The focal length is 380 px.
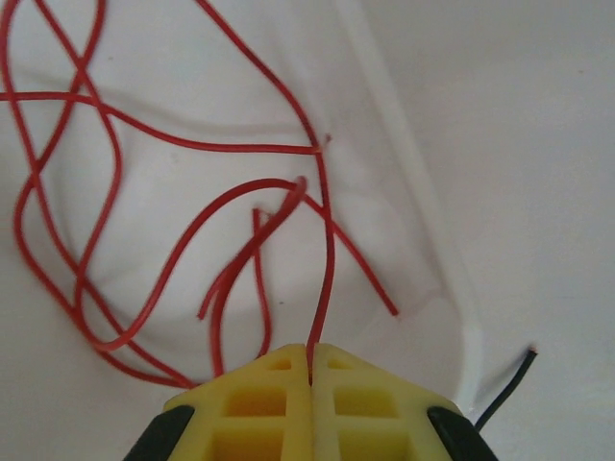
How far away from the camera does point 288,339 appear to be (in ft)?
0.561

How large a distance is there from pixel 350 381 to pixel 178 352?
0.127m

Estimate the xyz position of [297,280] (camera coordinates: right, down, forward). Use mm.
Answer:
(-4, 22, 165)

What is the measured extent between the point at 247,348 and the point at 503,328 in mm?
115

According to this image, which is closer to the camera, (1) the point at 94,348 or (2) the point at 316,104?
(2) the point at 316,104

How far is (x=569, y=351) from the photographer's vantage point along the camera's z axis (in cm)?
16.5

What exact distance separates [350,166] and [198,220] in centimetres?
6.9

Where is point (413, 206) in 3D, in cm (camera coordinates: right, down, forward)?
(4.5, -1.0, 15.8)

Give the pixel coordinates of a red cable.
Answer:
(330, 252)

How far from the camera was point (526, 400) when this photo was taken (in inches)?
6.72

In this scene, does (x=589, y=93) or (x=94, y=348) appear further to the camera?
(x=94, y=348)

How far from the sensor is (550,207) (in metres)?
0.155

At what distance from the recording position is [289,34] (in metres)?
0.146

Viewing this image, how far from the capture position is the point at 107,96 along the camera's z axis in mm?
156

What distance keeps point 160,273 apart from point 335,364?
0.113 metres

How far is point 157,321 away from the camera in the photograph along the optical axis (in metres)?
0.173

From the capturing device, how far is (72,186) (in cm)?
16.2
